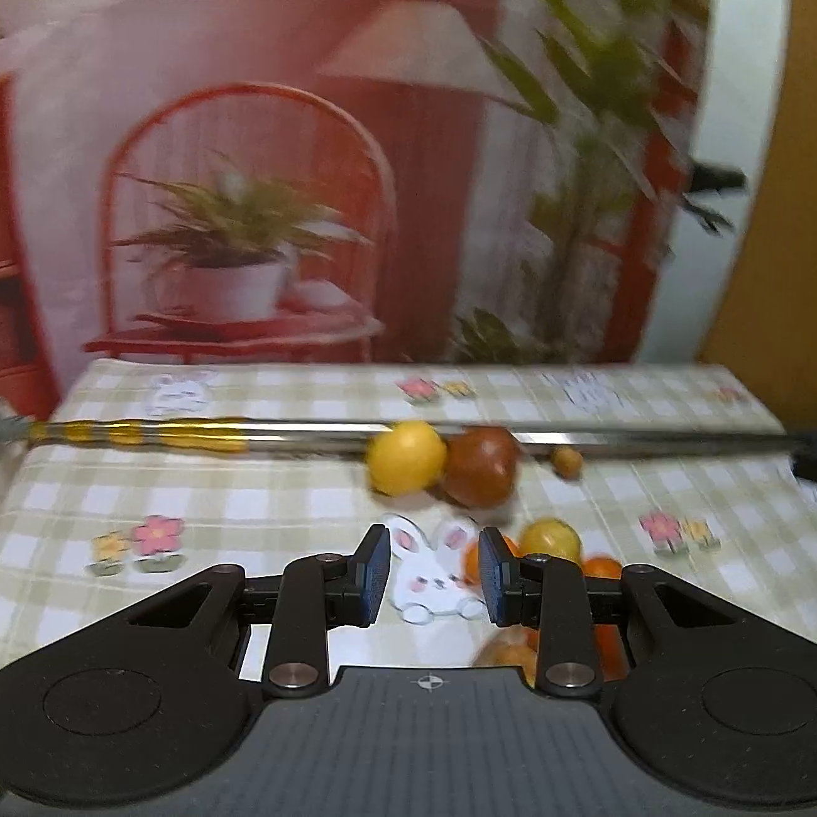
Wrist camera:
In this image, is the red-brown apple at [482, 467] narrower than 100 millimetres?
yes
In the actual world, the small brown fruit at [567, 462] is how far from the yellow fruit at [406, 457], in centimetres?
approx 14.7 centimetres
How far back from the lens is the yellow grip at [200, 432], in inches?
It's roughly 14.3 inches from the lens.
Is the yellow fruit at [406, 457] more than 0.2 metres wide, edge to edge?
no
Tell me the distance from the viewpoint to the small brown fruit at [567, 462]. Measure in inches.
Its depth is about 15.5 inches.
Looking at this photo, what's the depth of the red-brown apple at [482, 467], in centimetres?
Close to 33.6 centimetres.
